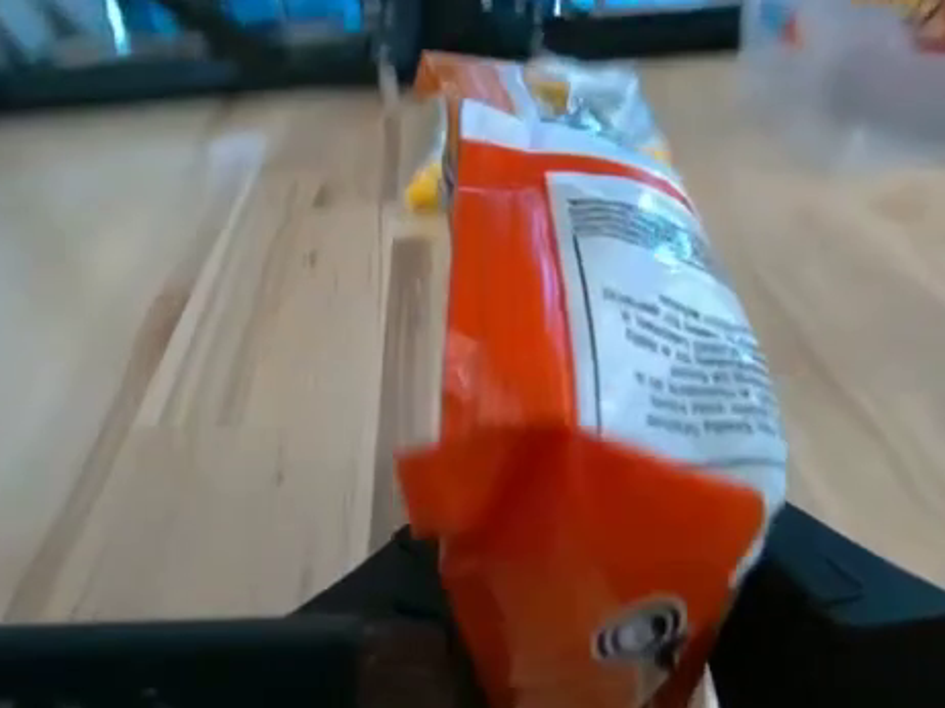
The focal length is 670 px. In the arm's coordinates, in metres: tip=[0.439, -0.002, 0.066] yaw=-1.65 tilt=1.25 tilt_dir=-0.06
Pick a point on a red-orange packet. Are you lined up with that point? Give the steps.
Red-orange packet: at (583, 350)
Going straight down, the gripper lands at: (600, 482)
Gap right in the image ~ -0.003 m
Gap up in the image ~ -0.021 m, ignoring height (the point only appears above the landing spot because of the viewpoint)
Image right, in the arm's axes = (cos(yaw), sin(yaw)) = (cos(-1.65), sin(-1.65)) = (-0.079, -0.997)
Image up, in the arm's axes = (-sin(yaw), cos(yaw)) = (0.997, -0.079)
Move = gap right * image right + gap up * image up = -0.003 * (-0.079, -0.997) + (-0.021) * (0.997, -0.079) = (-0.021, 0.005) m
Goal = tip + move = (0.439, -0.002) + (-0.021, 0.005) = (0.418, 0.003) m
Distance to move = sqrt((-0.021)**2 + 0.005**2) = 0.022 m
Lined up (within 0.02 m)? 0.022 >= 0.02, so no
